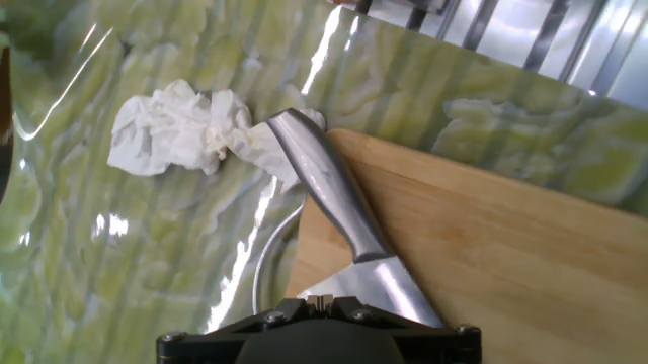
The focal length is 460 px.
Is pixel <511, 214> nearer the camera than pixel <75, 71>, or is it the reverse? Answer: pixel <511, 214>
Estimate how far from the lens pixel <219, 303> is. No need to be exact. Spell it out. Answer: thirty-six centimetres
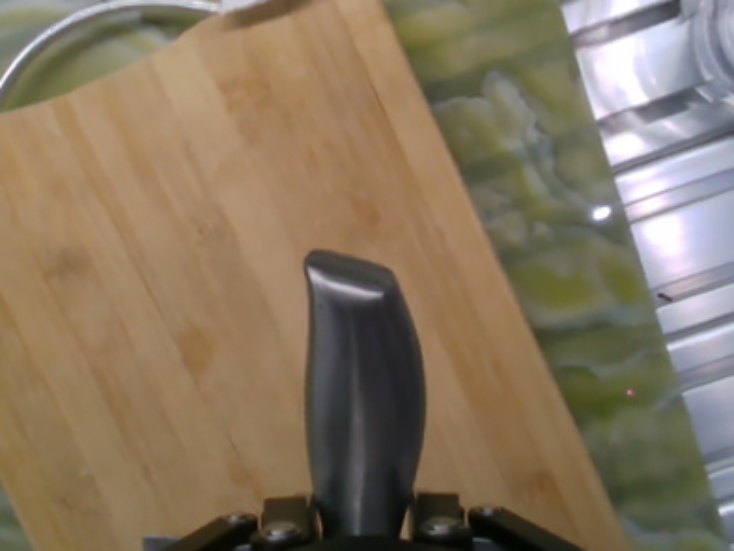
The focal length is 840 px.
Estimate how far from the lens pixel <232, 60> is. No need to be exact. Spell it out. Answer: thirty-five centimetres
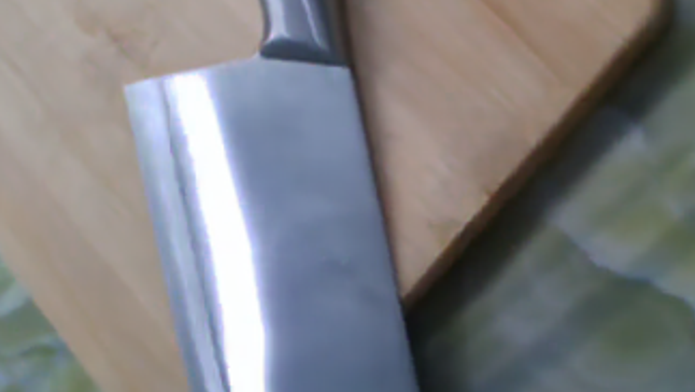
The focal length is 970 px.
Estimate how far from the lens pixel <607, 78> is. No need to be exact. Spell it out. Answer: twenty-seven centimetres
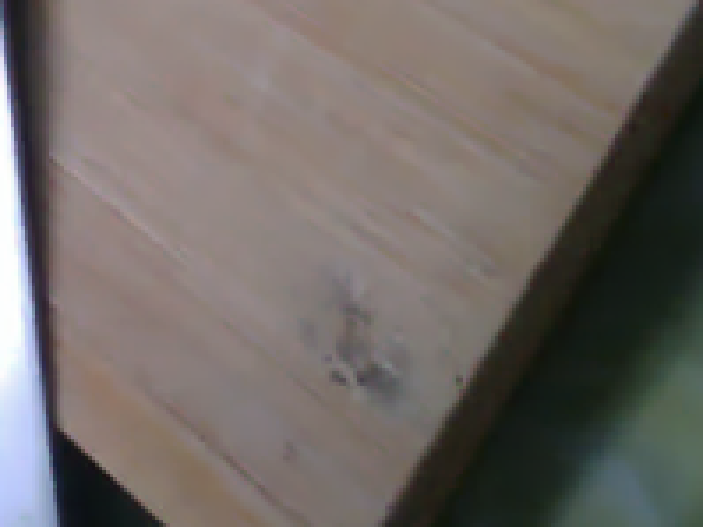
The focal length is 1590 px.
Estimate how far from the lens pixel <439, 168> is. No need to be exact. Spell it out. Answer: twenty-one centimetres
